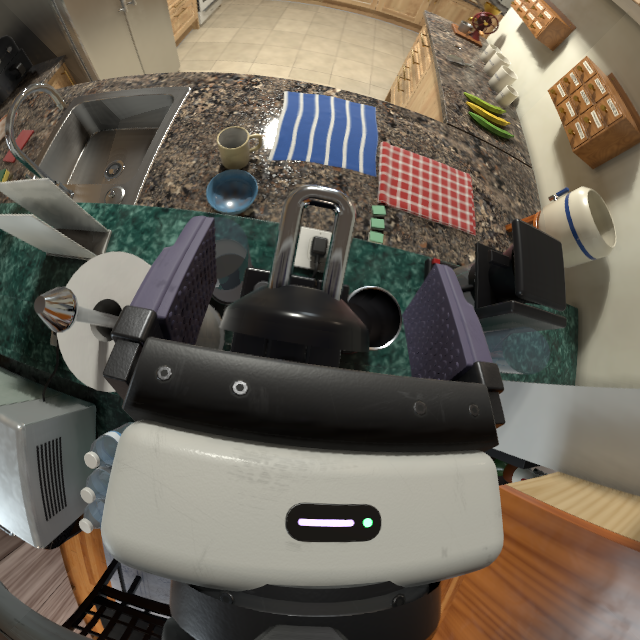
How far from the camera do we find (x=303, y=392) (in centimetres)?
6.5

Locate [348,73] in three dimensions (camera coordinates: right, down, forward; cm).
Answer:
(24.0, -207.8, 188.0)

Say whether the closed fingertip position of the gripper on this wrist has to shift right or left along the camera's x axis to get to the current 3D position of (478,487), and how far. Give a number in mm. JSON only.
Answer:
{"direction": "right", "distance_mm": 38}

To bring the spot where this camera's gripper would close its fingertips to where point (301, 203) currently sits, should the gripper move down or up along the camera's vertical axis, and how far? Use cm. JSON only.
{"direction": "up", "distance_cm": 5.4}

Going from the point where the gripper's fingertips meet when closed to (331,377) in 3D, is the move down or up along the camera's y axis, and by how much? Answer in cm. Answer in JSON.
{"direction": "down", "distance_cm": 3.5}

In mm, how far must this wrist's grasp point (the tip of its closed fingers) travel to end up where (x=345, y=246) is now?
70

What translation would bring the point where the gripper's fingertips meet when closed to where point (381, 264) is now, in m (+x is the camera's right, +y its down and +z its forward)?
(0.125, -0.091, 0.456)

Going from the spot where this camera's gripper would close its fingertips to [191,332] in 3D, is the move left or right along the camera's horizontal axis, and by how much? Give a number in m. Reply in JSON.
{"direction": "left", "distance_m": 0.050}

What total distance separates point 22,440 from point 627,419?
2.734ft

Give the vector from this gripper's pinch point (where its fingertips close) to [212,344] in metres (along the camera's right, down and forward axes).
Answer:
(-0.170, 0.061, 0.315)

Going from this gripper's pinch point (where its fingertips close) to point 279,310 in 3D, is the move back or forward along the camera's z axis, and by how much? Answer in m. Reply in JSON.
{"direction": "forward", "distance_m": 0.037}

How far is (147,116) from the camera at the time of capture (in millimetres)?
767

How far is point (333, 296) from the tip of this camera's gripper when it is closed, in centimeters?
6.8

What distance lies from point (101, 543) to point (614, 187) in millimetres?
3155

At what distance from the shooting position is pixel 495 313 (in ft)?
1.20

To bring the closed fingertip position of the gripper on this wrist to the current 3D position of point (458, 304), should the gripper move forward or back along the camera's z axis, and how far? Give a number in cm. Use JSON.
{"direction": "back", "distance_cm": 2.3}

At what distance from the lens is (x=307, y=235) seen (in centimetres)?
55.7

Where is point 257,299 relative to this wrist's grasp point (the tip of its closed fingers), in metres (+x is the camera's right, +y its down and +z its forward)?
(-0.039, 0.009, 0.051)

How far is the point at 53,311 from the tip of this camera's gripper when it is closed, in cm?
17.5

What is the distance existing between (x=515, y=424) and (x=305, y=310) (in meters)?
0.42
